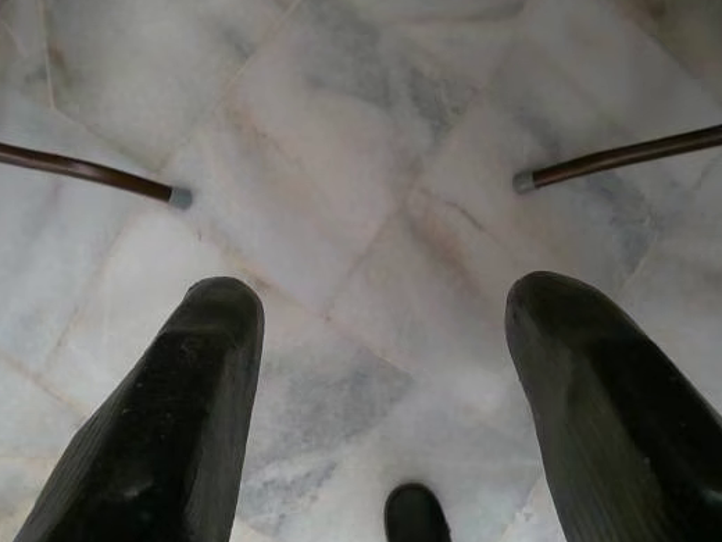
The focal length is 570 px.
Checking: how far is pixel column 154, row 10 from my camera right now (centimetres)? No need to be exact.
78 centimetres
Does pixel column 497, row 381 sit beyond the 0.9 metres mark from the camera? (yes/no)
No
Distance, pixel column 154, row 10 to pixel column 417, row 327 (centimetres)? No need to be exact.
56 centimetres
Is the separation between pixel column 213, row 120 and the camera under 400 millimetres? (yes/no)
No
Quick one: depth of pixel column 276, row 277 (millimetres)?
696 millimetres
